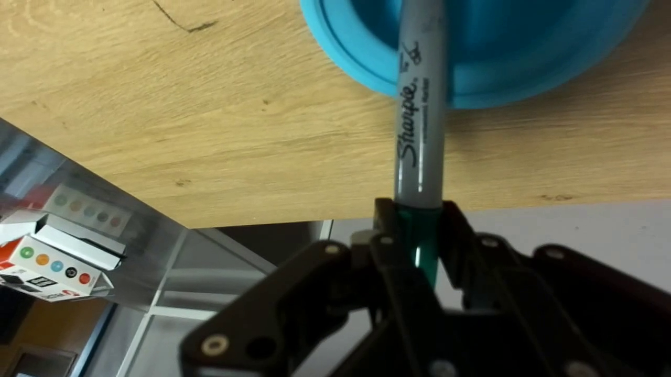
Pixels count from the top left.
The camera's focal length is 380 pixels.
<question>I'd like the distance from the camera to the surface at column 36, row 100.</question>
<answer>35.6 cm</answer>
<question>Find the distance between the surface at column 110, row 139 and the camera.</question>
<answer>39.2 cm</answer>
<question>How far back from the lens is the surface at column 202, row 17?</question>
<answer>24.2 cm</answer>
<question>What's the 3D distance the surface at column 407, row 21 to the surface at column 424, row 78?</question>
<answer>2.4 cm</answer>
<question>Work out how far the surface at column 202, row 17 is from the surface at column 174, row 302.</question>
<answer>100.3 cm</answer>
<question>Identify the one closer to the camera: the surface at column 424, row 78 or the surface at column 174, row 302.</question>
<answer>The surface at column 424, row 78</answer>
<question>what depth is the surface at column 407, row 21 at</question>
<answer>15.2 cm</answer>
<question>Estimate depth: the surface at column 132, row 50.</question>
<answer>27.7 cm</answer>
